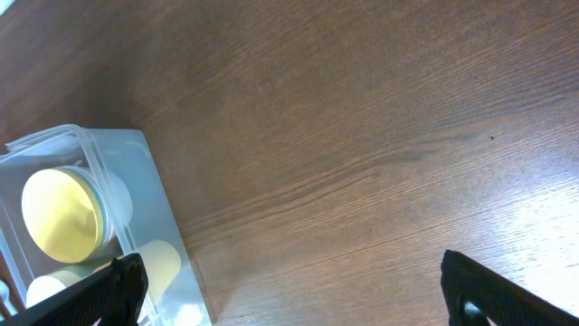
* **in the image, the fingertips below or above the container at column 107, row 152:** Below.
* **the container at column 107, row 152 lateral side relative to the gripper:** Left.
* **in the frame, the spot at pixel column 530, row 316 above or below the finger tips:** Below.
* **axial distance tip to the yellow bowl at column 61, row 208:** 23 cm.
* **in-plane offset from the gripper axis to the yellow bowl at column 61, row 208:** Left 28 cm; down 13 cm.
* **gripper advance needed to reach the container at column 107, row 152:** 21 cm.
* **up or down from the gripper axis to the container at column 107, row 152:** Down.
